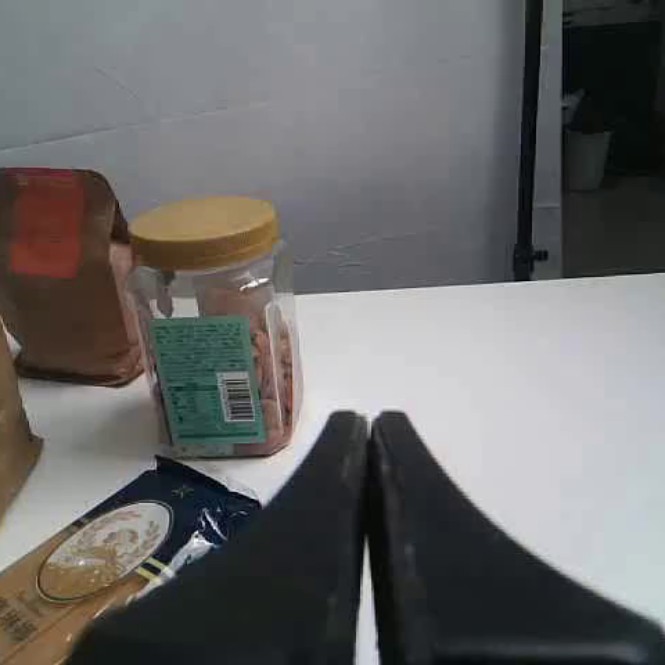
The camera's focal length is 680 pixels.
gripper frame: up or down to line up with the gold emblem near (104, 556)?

You'd move down.

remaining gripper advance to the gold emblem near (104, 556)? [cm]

Around 19.4 centimeters to go.

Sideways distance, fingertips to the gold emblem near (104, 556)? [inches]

5.2 inches to the left or so.

